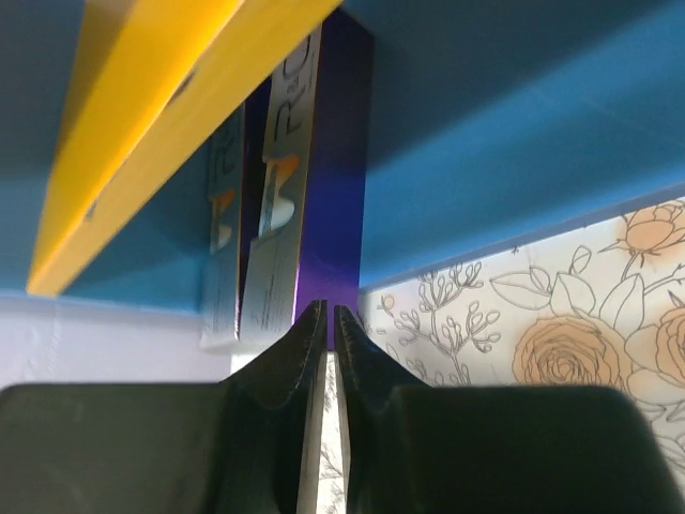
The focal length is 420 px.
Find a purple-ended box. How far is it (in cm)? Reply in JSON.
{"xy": [305, 252], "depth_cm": 19.6}
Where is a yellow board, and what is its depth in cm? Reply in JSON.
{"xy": [165, 69], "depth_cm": 8.8}
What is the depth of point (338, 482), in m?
0.221
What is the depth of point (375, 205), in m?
0.224
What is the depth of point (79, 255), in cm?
15.5
